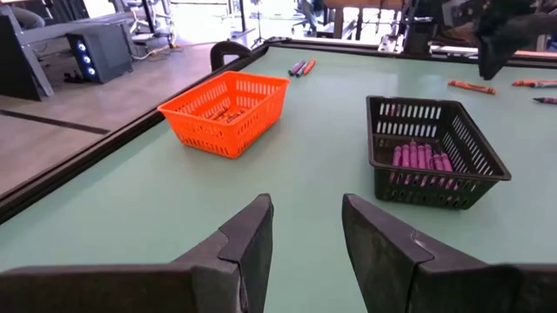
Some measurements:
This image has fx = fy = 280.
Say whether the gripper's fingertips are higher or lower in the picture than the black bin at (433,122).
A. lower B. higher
A
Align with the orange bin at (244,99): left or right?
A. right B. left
B
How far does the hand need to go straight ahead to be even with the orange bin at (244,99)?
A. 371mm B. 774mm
A
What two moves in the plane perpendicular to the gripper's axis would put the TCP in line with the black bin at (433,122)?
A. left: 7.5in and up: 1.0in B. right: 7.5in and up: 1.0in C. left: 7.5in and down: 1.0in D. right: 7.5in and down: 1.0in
D
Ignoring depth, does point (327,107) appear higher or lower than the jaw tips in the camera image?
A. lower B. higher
B
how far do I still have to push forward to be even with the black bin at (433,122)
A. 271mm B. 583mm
A
